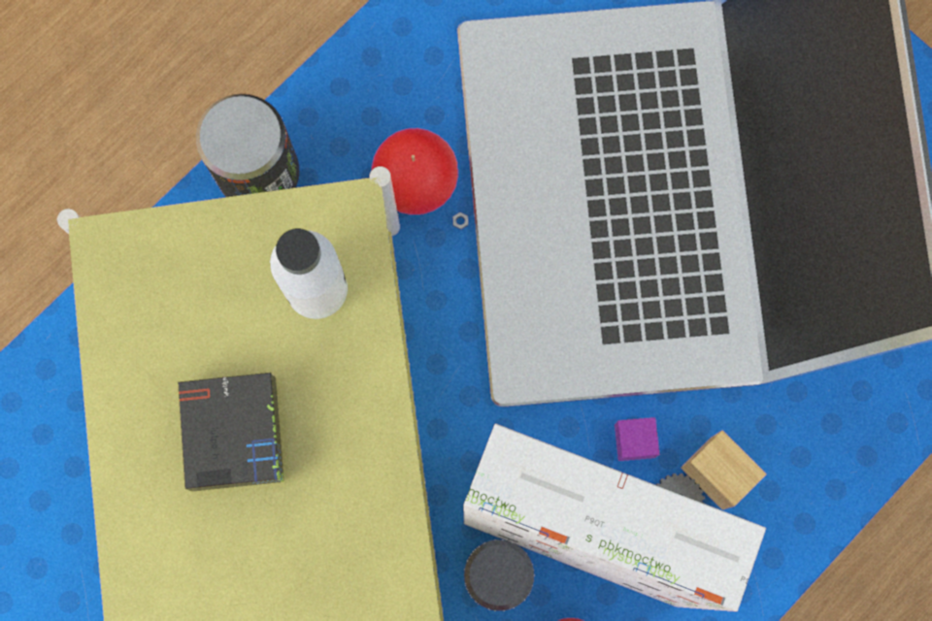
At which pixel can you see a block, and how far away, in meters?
(723, 471), 1.176 meters

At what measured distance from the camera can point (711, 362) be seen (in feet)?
4.06

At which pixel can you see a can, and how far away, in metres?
[499, 575], 1.083 metres

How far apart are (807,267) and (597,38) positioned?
288 mm

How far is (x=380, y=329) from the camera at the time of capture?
109.5 cm

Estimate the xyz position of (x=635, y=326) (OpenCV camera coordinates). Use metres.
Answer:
(0.147, 0.014, 1.243)

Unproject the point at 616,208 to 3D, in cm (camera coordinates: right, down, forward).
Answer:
(13.3, -9.0, 126.3)

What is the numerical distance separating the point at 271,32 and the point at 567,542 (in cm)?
150.2

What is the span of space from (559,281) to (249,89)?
1134 millimetres

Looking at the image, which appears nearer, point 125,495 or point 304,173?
point 125,495

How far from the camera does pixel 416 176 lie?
1213 millimetres

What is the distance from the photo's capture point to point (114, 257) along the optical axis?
1106 millimetres

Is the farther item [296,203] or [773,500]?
[773,500]

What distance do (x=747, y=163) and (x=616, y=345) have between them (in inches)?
7.79

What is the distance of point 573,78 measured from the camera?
128.8cm

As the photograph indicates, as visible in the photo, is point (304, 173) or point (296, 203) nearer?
point (296, 203)

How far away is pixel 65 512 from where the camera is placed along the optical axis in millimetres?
1225

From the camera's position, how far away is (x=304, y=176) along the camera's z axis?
1283 mm

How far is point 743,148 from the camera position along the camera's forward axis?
1262 mm
